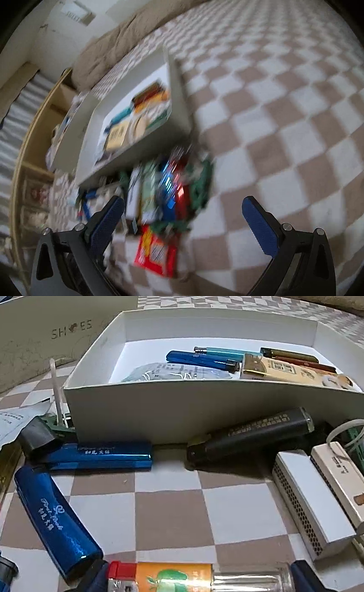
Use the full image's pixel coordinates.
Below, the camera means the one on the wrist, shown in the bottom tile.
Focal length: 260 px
* **camera-to-blue lighter at (57, 520) distance:** 11.7 cm.
* **the black lighter at (252, 434) to the white box at (243, 411) straight line:** 1.9 cm.
* **which nearer the spot at (160, 420) vs the spot at (4, 526):** The spot at (4, 526).
* **the black lighter at (252, 434) distance to camera:** 15.4 cm.
